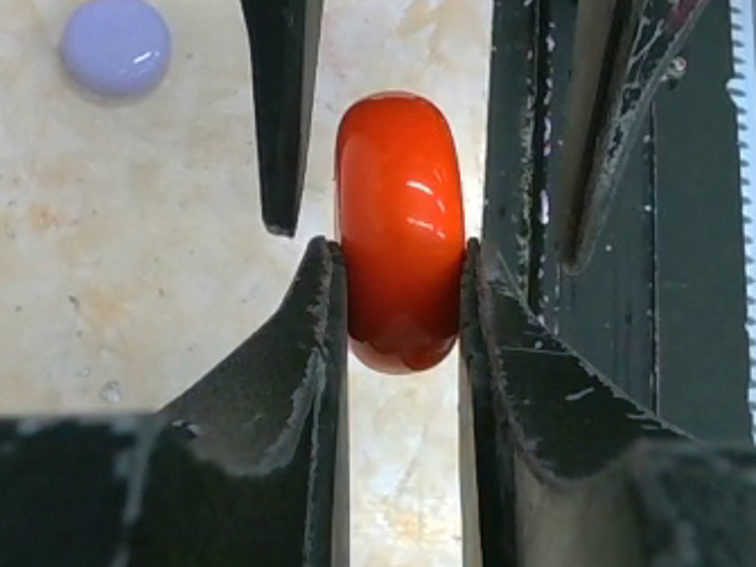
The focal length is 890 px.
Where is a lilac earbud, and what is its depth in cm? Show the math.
Position in the image: (118, 37)
Endpoints: (62, 45), (170, 45)
Size in pixels = 170 - 62 = 108 px
True size ≈ 4.9 cm
Depth = focal length × true size / size in pixels = 890 × 4.9 / 108 = 40.4 cm
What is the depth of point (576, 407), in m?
0.08
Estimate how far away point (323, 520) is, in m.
0.07
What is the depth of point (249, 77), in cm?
44.3
